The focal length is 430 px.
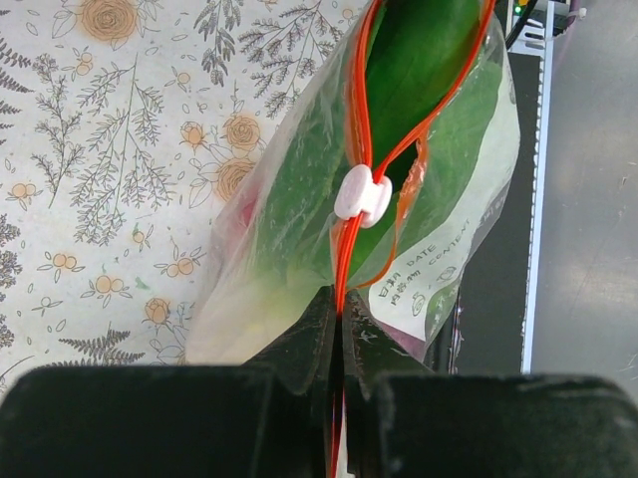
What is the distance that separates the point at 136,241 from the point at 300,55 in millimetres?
200

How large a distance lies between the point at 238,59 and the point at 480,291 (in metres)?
0.274

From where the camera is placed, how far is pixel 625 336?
346 millimetres

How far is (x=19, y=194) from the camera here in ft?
1.087

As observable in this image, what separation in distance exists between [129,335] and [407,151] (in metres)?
0.274

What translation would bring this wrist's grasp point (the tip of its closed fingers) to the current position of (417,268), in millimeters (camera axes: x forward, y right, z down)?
(13, 31, -9)

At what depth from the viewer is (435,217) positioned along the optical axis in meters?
0.149

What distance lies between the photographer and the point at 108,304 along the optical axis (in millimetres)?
326

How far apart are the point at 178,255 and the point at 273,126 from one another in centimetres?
12.6

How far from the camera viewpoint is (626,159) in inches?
14.38

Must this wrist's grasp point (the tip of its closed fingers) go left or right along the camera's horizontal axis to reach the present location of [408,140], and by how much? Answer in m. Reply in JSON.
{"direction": "right", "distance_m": 0.019}

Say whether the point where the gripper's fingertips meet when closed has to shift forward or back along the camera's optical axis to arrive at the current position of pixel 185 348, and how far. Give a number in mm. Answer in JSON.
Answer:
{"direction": "forward", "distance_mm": 165}

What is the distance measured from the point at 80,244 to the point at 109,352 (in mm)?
83

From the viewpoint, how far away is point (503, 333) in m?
0.339

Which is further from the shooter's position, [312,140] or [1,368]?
[1,368]

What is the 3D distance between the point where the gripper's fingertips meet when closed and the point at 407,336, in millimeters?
47

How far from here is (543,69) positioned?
36.8 centimetres

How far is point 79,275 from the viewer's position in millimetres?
327

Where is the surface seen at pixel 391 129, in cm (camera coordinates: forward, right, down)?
(12.9, 2.2, -3.3)

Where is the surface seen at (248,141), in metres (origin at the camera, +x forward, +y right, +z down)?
(0.348, -0.056, -0.078)

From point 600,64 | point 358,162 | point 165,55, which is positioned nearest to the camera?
point 358,162

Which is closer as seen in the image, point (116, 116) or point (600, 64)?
point (116, 116)

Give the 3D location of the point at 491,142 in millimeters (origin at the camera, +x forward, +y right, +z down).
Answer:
(151, 63, -35)

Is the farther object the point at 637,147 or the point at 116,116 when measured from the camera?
the point at 637,147

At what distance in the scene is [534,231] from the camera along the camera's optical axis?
35.1cm

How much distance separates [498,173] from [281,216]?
0.084 metres

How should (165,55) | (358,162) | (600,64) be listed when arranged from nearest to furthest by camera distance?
(358,162), (165,55), (600,64)
